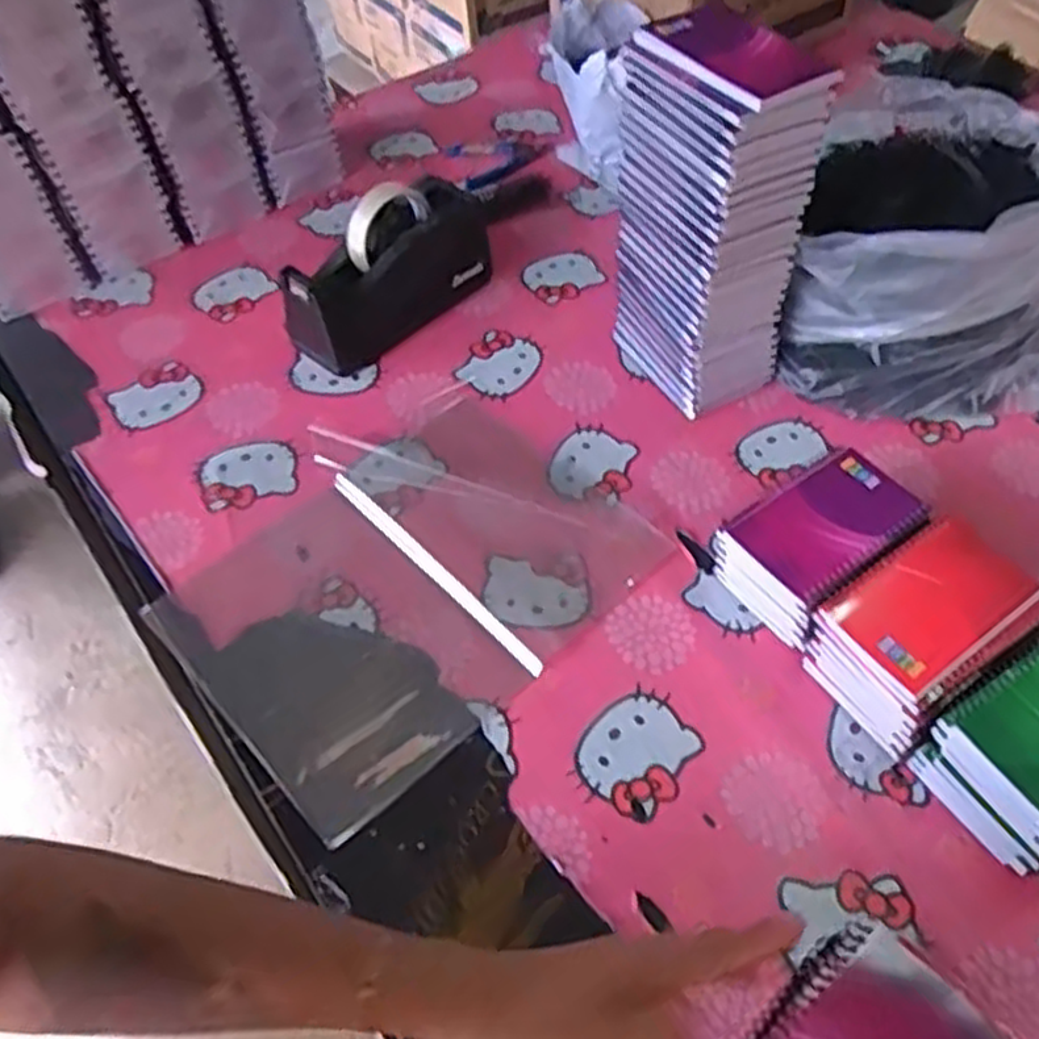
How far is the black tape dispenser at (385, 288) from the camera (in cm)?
84.9
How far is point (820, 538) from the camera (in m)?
0.633
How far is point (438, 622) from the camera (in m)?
0.695
